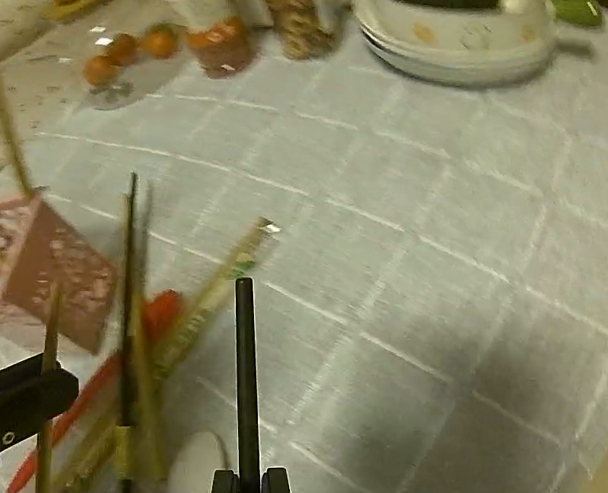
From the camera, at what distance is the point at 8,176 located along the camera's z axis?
1.527ft

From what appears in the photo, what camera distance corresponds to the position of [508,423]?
0.700ft

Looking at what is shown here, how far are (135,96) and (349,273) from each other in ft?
1.07

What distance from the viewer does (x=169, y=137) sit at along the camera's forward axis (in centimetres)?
40.6

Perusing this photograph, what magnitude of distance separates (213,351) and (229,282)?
4.7 cm

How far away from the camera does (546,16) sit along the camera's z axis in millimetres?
306

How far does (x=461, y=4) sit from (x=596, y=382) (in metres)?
0.27

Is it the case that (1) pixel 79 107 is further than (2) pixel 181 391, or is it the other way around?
(1) pixel 79 107

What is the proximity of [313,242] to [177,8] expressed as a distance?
0.26 m

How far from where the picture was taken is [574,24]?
0.32 meters

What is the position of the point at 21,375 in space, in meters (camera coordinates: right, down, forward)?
(-0.107, 0.044, 0.150)

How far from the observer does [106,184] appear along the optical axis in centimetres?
39.4

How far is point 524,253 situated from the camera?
0.870 feet

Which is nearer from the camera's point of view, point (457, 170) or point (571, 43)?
point (457, 170)

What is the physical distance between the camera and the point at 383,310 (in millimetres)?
266

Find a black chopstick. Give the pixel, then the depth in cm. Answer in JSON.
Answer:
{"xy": [246, 377], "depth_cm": 13.2}

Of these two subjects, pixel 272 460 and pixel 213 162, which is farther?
pixel 213 162

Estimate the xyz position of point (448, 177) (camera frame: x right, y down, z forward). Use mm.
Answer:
(97, -50, 309)

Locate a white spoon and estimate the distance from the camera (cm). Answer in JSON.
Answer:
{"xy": [197, 465], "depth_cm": 23.5}
